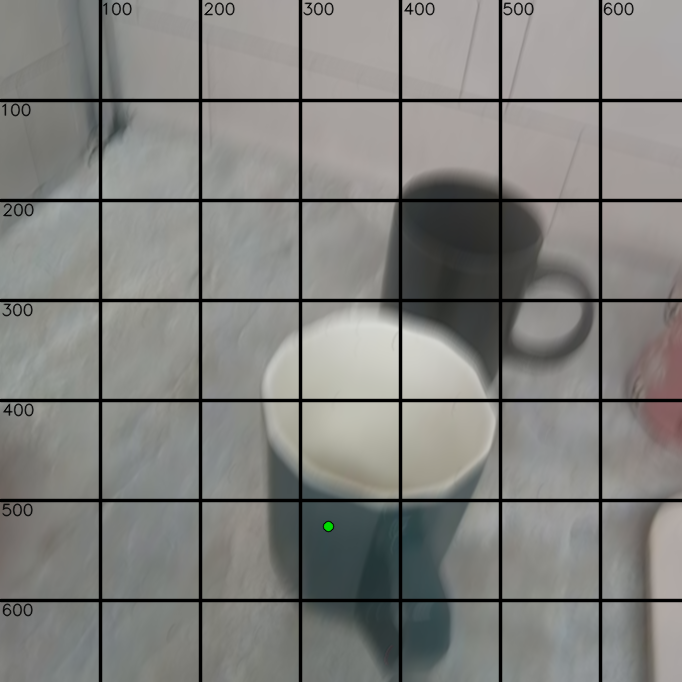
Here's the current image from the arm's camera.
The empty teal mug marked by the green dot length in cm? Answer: 11.4 centimeters
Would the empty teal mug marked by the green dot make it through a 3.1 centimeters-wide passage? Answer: no
